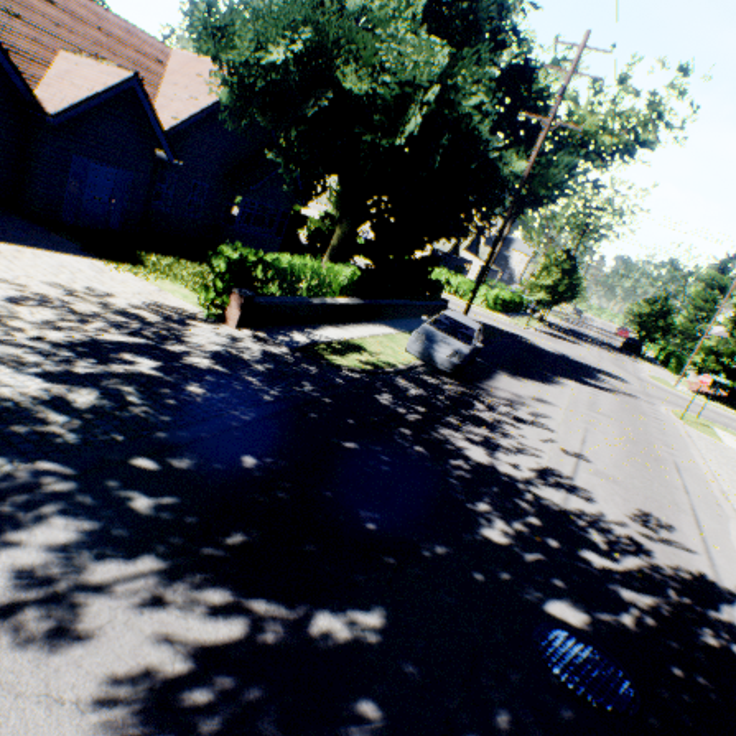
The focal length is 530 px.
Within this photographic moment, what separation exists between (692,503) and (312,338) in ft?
34.4

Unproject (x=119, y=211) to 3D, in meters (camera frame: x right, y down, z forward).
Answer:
(-9.82, -6.15, 20.16)

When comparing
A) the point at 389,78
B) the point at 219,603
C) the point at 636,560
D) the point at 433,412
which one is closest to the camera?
the point at 219,603

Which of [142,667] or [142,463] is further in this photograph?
[142,463]

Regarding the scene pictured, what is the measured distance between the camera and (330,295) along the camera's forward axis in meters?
18.5

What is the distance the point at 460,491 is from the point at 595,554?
231 centimetres

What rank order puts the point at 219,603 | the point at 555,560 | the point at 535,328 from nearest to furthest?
the point at 219,603
the point at 555,560
the point at 535,328

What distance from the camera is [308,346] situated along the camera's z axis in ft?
45.0

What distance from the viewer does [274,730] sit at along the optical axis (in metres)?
3.81

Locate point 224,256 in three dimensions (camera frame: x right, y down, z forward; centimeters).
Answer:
(-351, -272, 1263)

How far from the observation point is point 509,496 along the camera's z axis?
31.5ft

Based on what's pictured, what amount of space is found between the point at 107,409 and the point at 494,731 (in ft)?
19.2

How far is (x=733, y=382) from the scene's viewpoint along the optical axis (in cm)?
3902

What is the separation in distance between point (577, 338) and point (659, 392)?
775 inches

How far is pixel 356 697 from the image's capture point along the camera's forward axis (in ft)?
14.3

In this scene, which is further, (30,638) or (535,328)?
(535,328)

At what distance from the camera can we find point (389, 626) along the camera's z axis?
5.31 metres

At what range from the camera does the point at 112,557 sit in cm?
471

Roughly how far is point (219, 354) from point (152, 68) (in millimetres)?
18657

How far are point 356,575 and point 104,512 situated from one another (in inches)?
109

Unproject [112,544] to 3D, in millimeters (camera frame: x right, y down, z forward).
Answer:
(-2442, 1680, 4858)

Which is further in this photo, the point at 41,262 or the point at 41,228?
the point at 41,228

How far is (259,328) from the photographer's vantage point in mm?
13643
